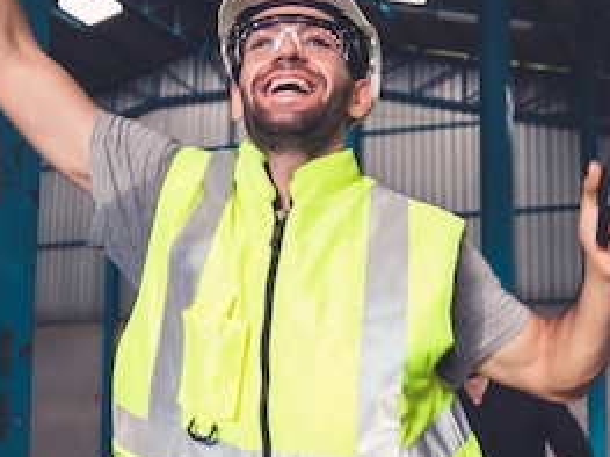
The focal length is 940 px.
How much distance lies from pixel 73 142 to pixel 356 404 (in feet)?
2.18

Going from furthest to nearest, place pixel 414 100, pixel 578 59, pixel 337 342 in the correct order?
1. pixel 414 100
2. pixel 578 59
3. pixel 337 342

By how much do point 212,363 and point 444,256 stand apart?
36 cm

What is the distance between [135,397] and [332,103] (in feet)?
1.81

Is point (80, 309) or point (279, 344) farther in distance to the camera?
point (80, 309)

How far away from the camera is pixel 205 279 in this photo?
4.45 feet

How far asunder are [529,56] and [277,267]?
1606 cm

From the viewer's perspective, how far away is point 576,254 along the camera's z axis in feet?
53.5

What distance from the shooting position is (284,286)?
132 cm

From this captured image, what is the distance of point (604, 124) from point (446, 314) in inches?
643

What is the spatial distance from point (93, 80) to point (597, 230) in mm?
19306

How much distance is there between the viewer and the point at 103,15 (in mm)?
16937

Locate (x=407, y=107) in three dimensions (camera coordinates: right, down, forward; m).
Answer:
(1.92, -2.25, 17.59)

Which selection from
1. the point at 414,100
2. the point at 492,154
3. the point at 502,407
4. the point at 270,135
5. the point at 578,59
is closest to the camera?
the point at 270,135

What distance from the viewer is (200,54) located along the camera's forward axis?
18.8 m

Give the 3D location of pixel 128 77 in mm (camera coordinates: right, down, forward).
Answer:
(-3510, -3024, 19729)

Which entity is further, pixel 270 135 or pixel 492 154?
pixel 492 154

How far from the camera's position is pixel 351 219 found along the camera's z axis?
4.59 ft

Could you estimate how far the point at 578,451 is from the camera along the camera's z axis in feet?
12.5

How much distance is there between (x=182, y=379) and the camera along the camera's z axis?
133 cm

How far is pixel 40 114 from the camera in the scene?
1597mm

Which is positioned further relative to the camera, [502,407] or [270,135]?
[502,407]

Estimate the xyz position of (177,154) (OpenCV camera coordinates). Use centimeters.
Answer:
(-20, -12, 152)
